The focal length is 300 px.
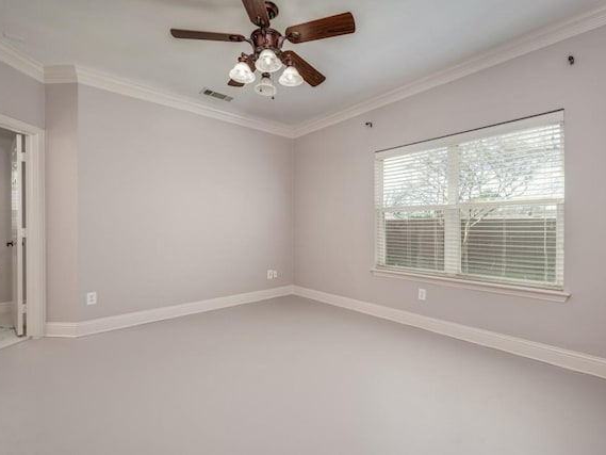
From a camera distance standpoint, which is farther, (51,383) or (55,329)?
(55,329)

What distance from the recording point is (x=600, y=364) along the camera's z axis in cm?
225

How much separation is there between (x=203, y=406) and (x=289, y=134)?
412 centimetres

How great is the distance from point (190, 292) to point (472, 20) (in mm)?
4103

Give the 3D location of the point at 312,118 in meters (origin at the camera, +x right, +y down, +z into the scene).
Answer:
(0.15, -1.65, 4.57)

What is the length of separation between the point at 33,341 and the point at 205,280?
1.77m

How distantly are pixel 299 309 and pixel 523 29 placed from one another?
3748mm

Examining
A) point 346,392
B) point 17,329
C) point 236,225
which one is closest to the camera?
point 346,392

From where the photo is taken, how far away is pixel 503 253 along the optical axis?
2.82 meters

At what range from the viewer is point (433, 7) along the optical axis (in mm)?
2240

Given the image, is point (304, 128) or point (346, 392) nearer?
point (346, 392)

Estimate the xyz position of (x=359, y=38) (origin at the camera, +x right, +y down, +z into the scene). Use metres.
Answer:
(0.49, -1.64, 2.61)

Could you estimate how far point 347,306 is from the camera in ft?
13.8

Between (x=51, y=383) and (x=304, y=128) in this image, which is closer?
(x=51, y=383)

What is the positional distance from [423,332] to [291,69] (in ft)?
9.41

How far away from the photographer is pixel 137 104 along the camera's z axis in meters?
3.55

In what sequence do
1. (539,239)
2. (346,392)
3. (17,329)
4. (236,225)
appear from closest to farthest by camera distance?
(346,392) → (539,239) → (17,329) → (236,225)

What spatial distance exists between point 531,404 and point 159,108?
452cm

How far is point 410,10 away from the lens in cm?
226

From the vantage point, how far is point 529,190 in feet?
8.64

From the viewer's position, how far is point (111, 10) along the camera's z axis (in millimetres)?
2323

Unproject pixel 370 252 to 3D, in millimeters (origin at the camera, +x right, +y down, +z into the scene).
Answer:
(889, 323, 3957)

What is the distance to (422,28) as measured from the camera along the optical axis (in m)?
2.47
